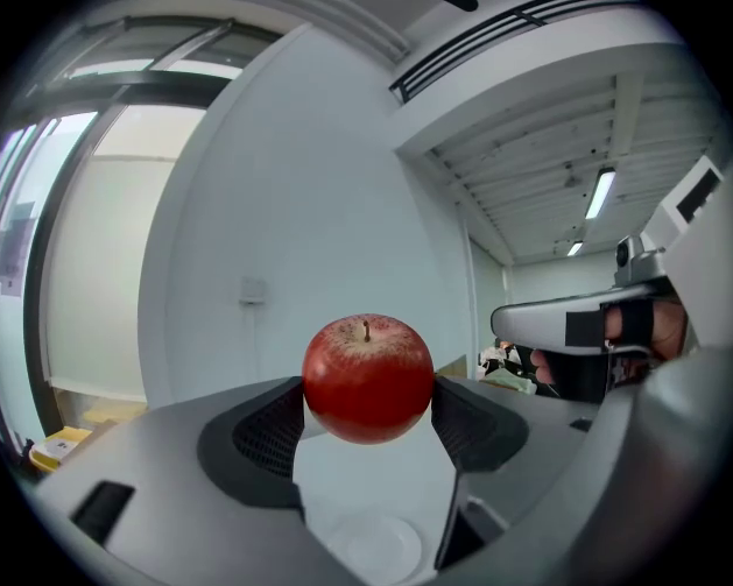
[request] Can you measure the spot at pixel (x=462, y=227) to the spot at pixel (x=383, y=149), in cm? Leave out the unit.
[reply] 126.4
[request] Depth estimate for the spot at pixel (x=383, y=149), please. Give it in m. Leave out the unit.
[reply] 1.028
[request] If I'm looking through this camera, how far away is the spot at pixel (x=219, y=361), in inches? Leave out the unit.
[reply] 17.3
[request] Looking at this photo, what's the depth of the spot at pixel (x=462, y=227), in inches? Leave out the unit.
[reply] 70.7
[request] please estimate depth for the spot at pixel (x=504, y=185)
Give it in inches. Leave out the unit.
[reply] 65.3
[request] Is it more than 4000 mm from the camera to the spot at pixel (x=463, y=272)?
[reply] No
